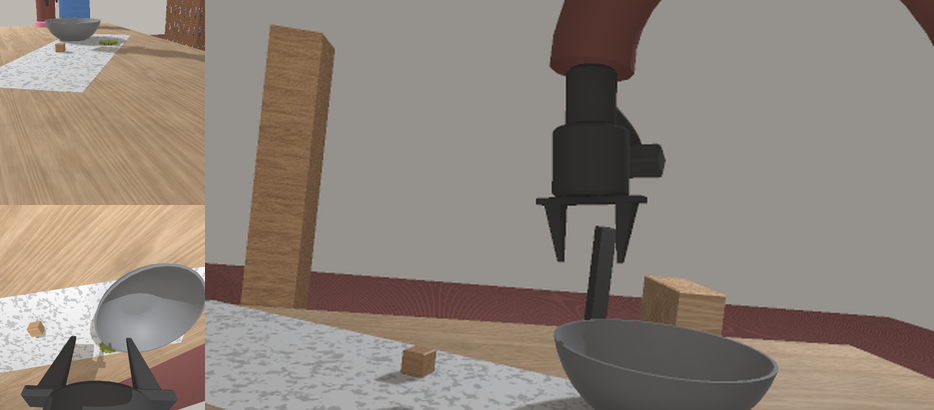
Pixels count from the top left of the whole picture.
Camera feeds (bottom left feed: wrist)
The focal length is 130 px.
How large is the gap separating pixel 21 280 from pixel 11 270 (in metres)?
0.017

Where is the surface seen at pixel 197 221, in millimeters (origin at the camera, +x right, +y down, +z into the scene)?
(126, -116, 171)

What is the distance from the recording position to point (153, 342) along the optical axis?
0.244m

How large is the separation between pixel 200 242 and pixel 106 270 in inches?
5.61

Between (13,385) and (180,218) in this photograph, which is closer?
(180,218)

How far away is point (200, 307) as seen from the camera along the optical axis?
0.193 meters

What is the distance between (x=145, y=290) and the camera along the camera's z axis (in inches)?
8.69

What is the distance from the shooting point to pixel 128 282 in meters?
0.204

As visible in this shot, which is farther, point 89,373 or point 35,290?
point 89,373

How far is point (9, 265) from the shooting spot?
0.177m

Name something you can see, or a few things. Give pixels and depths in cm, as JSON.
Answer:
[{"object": "block", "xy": [35, 329], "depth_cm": 22.3}, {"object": "bowl", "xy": [150, 307], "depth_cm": 24.5}]

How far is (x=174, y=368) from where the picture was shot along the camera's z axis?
1935 millimetres

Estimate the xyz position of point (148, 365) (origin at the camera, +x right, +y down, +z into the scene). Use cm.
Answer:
(14.1, 17.8, 38.9)

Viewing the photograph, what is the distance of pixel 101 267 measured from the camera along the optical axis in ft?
0.635

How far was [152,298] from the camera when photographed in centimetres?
23.3

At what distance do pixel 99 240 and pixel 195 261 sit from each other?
158 mm

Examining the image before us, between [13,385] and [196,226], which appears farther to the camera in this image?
[13,385]

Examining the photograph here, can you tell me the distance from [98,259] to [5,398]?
1.706 feet
